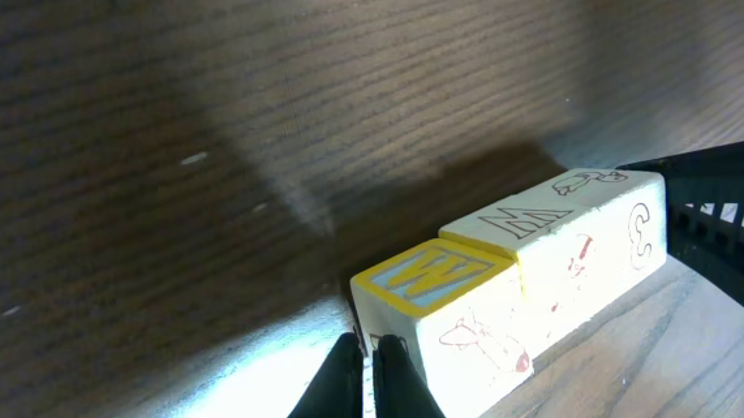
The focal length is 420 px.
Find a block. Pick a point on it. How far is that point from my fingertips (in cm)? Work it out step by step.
Where the fingertips would meet: pixel (365, 356), depth ≈ 9.5 cm
Block: pixel (439, 296), depth ≈ 8.9 cm
Forward = object depth - fingertip depth = 8.9 - 9.5 = -0.6 cm
Right of the fingertips ≈ 1.6 cm
Down from the fingertips ≈ -1.5 cm
Total distance = √(forward² + right² + down²) = √((-0.6)² + 1.6² + (-1.5)²) = 2.3 cm
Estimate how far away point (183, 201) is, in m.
0.091
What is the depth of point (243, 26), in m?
0.091
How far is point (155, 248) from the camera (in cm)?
8.9
